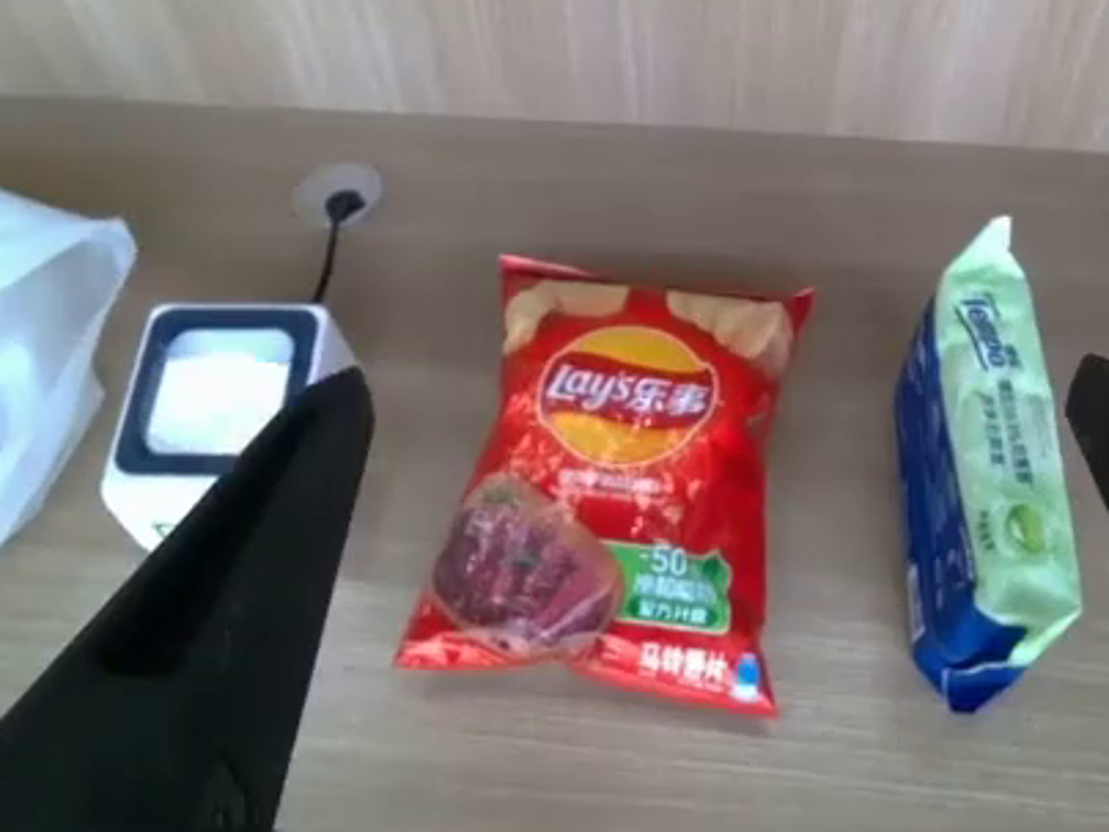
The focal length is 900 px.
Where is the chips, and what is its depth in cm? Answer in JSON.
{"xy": [610, 481], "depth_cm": 40.2}
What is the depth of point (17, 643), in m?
0.437
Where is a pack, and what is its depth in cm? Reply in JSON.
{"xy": [997, 468], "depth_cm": 36.0}
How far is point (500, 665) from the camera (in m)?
0.402
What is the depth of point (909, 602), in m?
0.435
